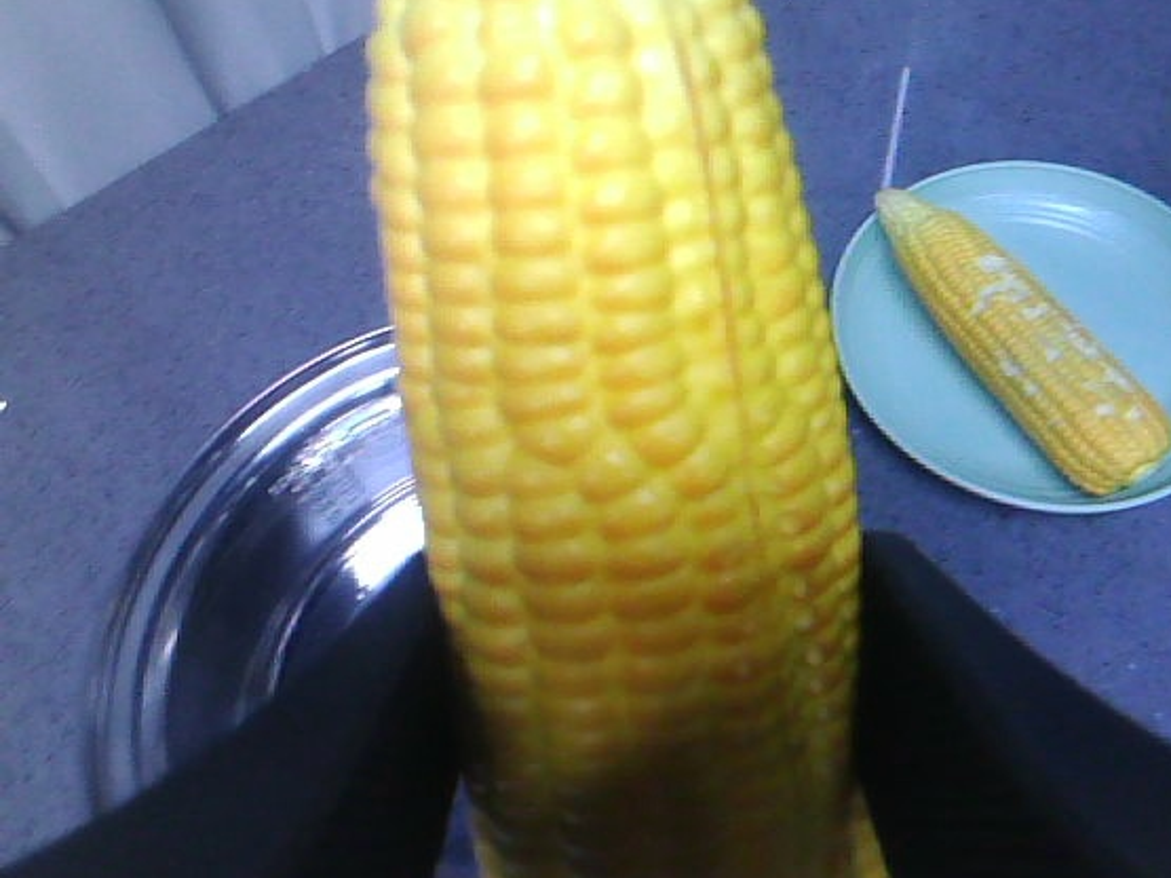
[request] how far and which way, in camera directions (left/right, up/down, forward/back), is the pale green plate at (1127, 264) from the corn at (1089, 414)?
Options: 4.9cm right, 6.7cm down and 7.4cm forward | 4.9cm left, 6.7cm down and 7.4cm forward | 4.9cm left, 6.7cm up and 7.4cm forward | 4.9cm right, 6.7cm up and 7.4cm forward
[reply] 4.9cm right, 6.7cm up and 7.4cm forward
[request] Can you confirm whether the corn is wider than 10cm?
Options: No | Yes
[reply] No
